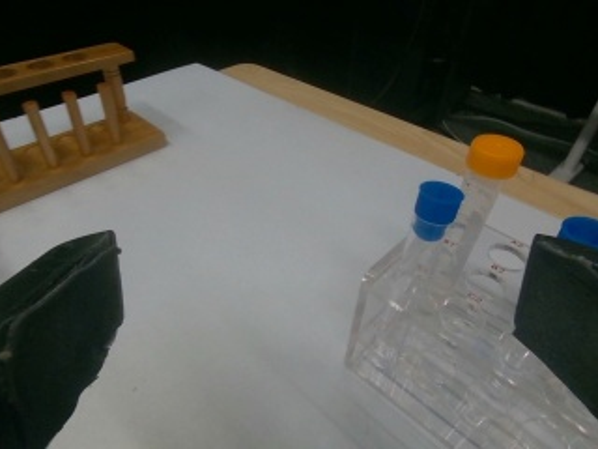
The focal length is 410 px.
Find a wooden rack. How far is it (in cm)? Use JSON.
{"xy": [0, 141], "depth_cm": 30.9}
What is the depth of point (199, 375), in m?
0.220
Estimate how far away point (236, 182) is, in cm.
35.7
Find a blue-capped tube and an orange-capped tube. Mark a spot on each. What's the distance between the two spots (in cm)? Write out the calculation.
Blue-capped tube: pixel (440, 212), depth ≈ 15.0 cm
Orange-capped tube: pixel (496, 156), depth ≈ 16.7 cm
Offset across the image ≈ 3.8 cm
Depth offset = 16.7 − 15.0 = 1.7 cm
Straight-line distance = √(offset across the image² + depth offset²) = √(3.8² + 1.7²) = 4.2 cm
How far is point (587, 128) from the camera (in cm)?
135.9
